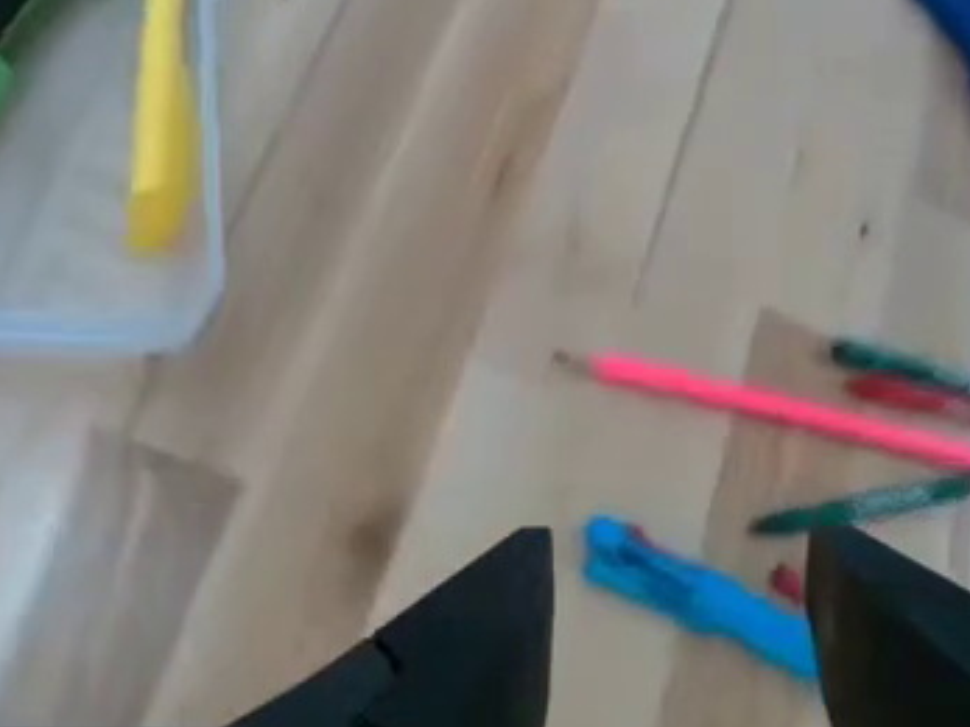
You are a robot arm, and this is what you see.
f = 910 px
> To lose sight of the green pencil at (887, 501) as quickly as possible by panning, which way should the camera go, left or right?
Left
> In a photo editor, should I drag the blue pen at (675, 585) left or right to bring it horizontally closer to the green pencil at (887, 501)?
Right
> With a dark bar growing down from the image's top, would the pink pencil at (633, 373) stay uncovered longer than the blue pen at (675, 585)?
No
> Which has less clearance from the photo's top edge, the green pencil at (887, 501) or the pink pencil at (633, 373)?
The pink pencil
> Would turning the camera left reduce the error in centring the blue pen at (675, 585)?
No
